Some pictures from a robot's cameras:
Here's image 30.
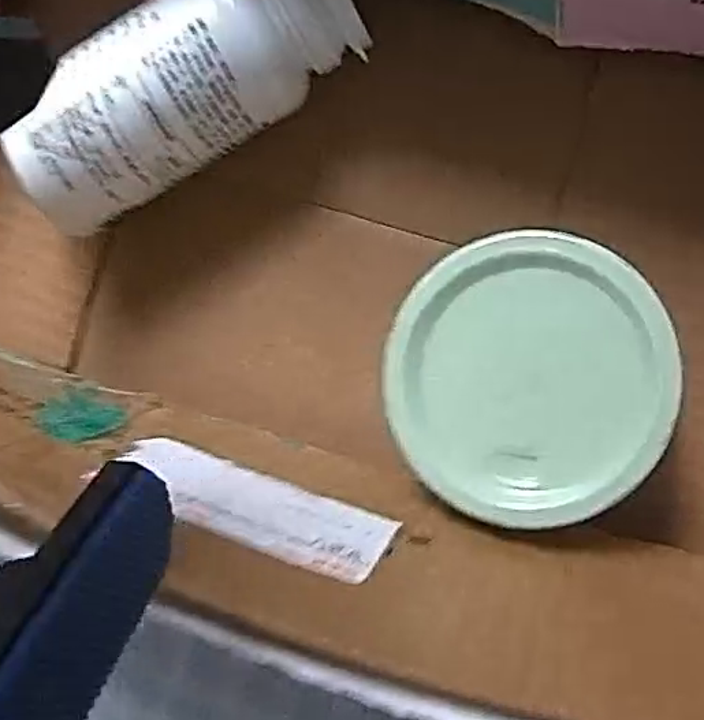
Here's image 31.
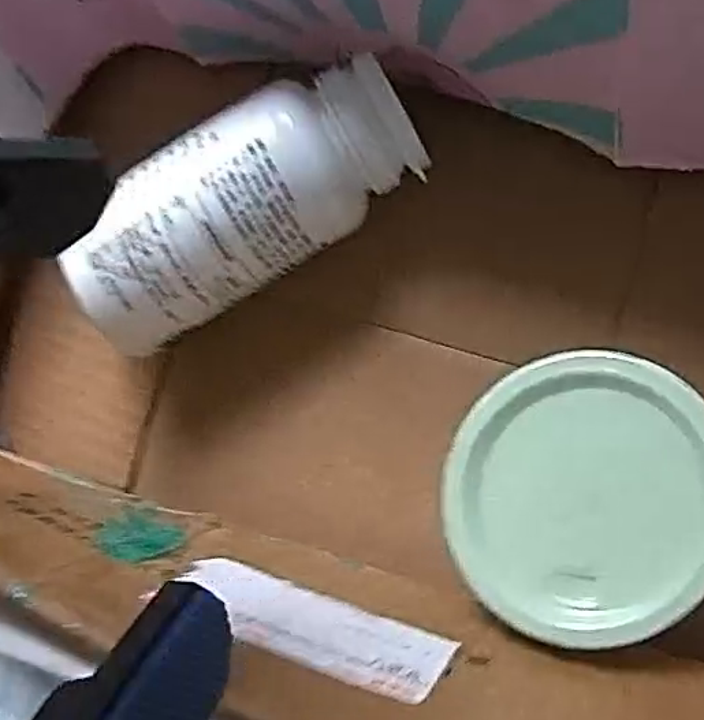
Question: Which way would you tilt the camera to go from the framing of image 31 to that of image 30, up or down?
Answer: down

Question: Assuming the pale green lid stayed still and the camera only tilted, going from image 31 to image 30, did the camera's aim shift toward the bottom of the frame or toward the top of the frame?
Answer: toward the bottom of the frame

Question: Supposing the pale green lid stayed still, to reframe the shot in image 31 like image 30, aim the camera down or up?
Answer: down

